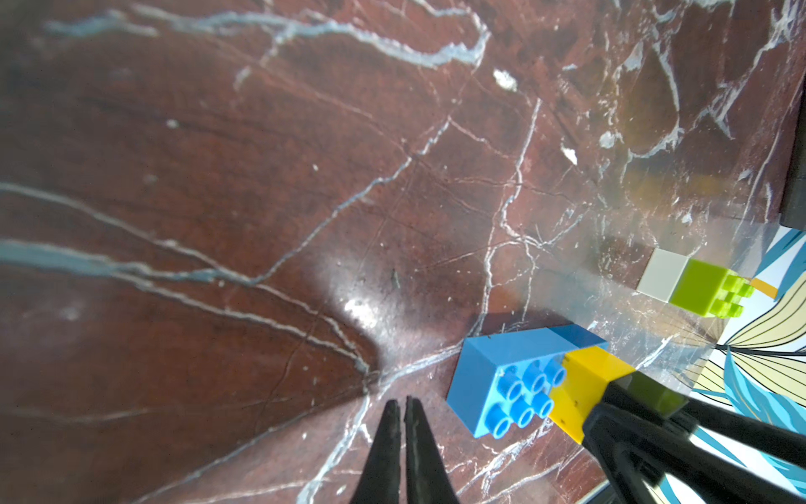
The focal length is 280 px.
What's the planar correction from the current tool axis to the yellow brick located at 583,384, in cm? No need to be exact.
Move 9 centimeters to the right and 3 centimeters down.

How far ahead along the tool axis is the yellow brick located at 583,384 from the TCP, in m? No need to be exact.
0.03 meters along the approach axis.

